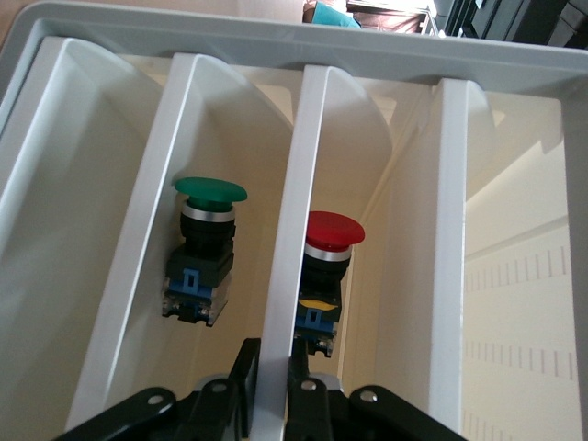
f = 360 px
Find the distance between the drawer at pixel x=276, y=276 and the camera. around 14.6 cm
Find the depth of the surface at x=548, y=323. around 18.1 cm
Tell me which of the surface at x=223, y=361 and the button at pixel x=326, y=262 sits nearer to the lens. the button at pixel x=326, y=262
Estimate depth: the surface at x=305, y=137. around 16.2 cm
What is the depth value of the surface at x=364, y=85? around 18.7 cm
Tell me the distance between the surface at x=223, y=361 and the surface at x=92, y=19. around 25.3 cm
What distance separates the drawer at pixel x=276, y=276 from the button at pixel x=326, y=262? around 4.9 cm
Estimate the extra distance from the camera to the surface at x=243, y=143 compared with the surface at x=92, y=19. around 6.6 cm
